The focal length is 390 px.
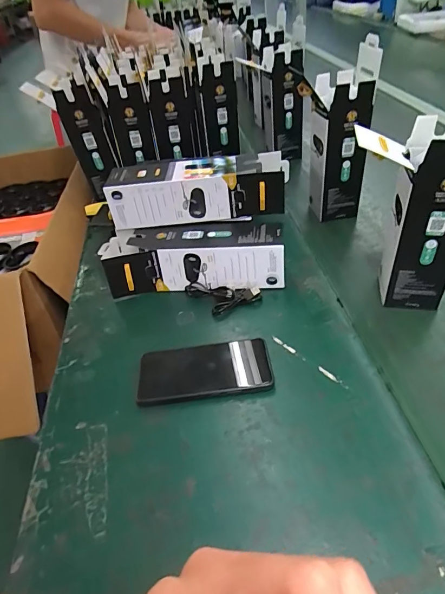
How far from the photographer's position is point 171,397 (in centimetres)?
45.6

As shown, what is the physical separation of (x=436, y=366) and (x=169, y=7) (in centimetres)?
188.4

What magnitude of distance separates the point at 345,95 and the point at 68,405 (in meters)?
0.60

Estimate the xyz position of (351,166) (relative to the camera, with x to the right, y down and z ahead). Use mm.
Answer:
(227, -230, 691)

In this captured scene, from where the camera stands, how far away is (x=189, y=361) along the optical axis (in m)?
0.49

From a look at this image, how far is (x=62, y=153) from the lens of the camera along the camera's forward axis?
1.16 meters

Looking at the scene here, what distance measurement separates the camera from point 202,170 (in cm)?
59.3

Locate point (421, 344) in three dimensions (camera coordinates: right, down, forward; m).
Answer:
(0.257, 0.061, 0.507)

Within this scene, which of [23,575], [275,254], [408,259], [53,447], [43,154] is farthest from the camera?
[43,154]

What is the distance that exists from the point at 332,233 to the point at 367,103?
220 millimetres

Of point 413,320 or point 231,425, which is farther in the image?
point 413,320

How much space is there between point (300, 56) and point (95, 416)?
2.765 ft

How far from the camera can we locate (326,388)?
0.46 m

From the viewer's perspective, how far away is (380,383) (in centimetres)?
45.4

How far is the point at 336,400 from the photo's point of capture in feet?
1.46

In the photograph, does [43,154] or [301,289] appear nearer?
[301,289]

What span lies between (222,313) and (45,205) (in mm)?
784

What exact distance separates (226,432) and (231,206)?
0.34 metres

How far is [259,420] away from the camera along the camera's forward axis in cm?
43.7

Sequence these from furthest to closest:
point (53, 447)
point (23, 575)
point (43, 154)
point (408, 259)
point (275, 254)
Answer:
point (43, 154) → point (275, 254) → point (408, 259) → point (53, 447) → point (23, 575)

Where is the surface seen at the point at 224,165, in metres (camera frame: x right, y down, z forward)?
(0.003, -0.203, 0.606)

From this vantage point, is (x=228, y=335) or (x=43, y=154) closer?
(x=228, y=335)

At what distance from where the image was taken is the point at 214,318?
1.836 ft
